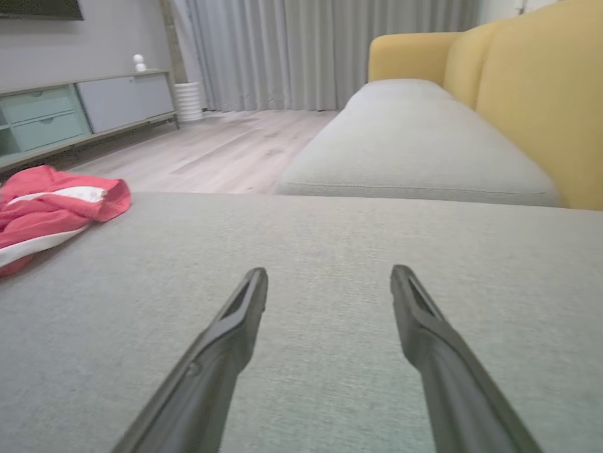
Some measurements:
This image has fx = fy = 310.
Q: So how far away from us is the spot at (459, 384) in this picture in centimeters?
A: 6.0
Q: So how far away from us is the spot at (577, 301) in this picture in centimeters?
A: 21.1
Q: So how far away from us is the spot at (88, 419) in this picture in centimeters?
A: 17.4
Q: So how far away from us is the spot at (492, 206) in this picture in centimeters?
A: 38.6
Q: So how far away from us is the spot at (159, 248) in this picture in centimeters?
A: 32.5
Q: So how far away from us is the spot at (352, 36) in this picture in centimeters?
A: 329.6
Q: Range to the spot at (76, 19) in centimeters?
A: 236.1
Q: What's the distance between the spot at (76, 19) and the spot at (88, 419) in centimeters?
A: 308.2
